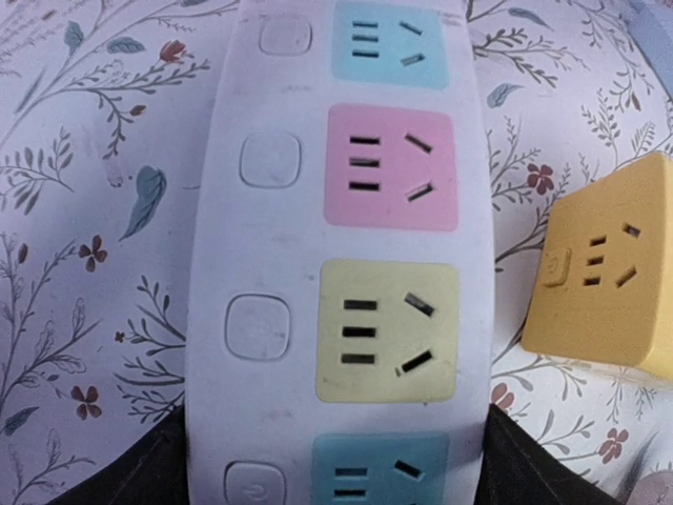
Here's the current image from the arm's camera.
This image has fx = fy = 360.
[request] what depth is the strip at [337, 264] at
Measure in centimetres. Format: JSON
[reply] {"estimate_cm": 8.2}
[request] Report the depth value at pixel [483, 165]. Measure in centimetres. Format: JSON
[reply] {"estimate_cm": 8.8}
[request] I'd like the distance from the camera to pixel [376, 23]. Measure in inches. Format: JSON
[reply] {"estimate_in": 3.7}
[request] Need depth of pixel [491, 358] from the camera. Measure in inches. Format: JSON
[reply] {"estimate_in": 3.2}
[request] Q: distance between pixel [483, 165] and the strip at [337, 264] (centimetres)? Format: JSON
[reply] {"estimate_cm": 4.7}
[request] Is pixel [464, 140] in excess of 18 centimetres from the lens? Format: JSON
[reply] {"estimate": false}
